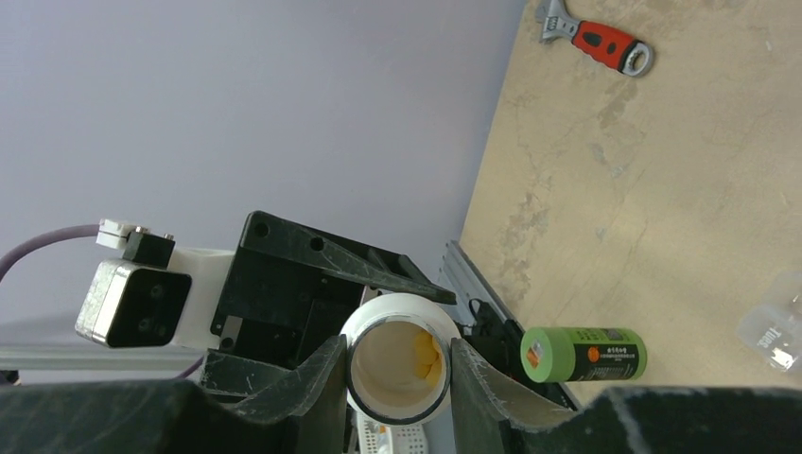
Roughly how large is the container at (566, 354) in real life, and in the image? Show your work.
Actual size ≈ 11.7 cm
Opposite edges: (520, 355), (646, 355)
Size in pixels = 646 - 520 = 126 px
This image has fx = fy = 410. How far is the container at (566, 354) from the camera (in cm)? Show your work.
Depth = focal length * actual size / size in pixels = 410 * 11.7 / 126 = 38.1 cm
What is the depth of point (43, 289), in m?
0.695
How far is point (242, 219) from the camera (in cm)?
73.4
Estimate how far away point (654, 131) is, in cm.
39.9
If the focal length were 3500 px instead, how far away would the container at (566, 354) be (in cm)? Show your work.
Depth = focal length * actual size / size in pixels = 3500 * 11.7 / 126 = 325.0 cm
